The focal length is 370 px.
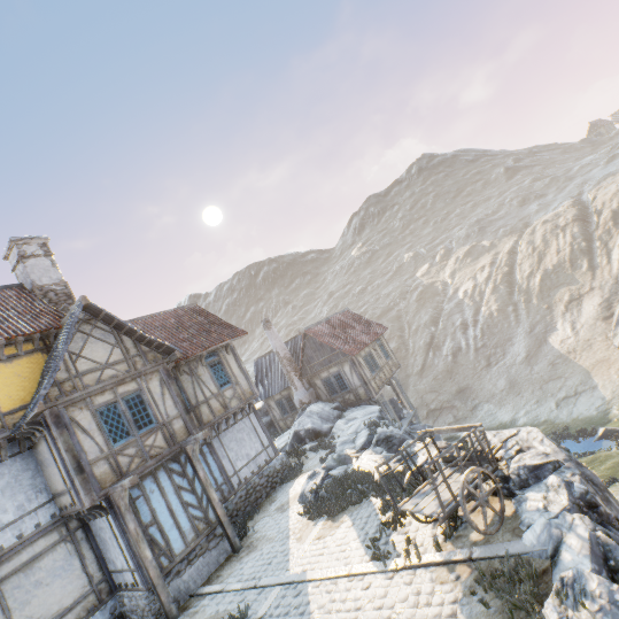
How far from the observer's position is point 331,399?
2518cm

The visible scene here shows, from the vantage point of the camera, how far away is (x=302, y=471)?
1725 cm

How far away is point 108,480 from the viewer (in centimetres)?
1114

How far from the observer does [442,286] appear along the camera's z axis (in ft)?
201

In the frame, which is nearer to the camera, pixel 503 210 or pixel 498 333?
pixel 498 333

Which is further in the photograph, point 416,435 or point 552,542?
point 416,435

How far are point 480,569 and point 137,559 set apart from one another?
9603 millimetres

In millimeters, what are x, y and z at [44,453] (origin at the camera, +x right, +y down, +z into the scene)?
(-8276, 4475, 11519)

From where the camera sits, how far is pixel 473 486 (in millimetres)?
7586

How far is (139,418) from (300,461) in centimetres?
932

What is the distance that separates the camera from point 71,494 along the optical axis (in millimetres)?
10977

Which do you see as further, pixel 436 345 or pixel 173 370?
pixel 436 345

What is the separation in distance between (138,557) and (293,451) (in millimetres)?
10501

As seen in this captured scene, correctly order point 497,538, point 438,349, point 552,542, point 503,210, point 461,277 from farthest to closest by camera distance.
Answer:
point 503,210 > point 461,277 > point 438,349 > point 497,538 > point 552,542

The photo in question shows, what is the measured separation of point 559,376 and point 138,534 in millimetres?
35051

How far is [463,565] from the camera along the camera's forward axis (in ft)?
22.8

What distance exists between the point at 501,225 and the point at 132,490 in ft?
232

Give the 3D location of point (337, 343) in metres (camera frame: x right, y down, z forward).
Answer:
(1.82, 2.28, 24.40)

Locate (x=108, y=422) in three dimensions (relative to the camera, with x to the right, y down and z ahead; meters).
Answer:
(-6.45, 3.61, 11.83)

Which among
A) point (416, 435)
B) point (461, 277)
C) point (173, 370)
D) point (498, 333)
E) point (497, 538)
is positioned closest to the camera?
point (497, 538)

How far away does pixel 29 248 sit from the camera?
1551cm

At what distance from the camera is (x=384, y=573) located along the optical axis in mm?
7878

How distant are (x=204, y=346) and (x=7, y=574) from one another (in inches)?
367
